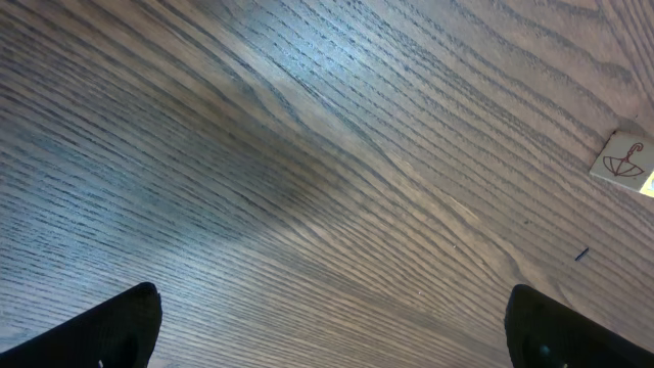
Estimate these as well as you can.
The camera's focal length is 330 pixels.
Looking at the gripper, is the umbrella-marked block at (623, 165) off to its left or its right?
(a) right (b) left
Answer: a
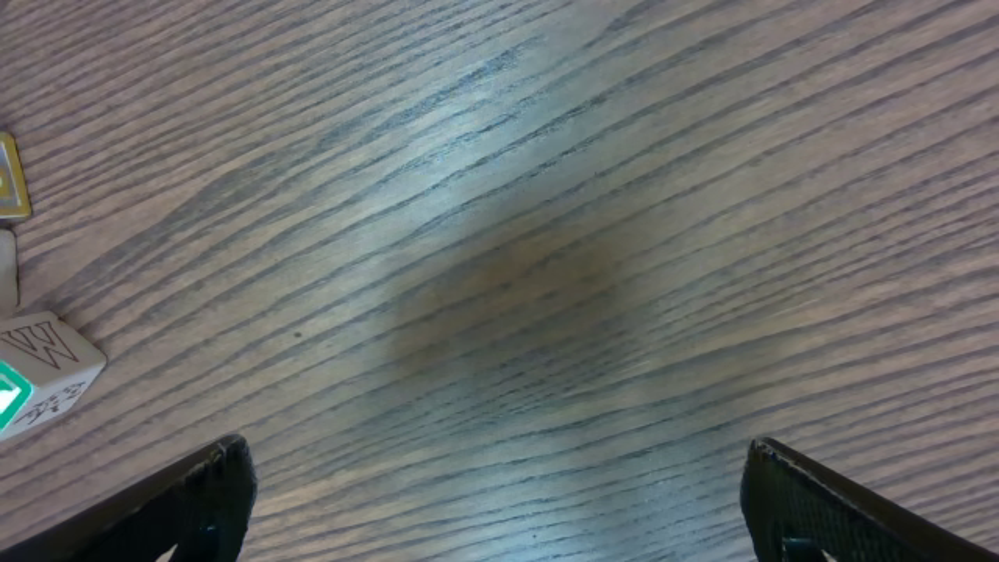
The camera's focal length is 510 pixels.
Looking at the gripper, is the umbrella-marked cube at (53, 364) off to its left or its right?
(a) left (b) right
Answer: a
